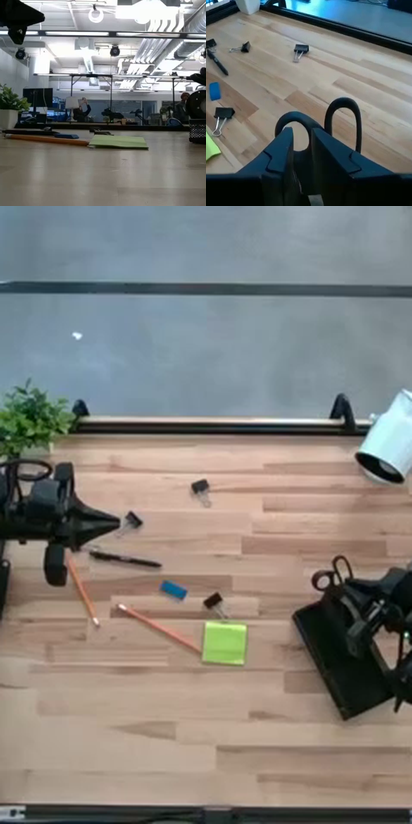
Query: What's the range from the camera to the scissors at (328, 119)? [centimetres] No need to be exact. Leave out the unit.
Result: 15
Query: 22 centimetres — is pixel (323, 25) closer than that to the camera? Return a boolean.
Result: false
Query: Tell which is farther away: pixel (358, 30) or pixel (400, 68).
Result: pixel (358, 30)
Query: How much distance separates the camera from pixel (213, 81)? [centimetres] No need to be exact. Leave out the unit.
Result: 40
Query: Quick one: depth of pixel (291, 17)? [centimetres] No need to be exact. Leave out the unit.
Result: 61
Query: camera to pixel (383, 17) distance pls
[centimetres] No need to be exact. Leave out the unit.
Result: 260
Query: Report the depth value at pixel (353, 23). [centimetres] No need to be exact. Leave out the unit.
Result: 253
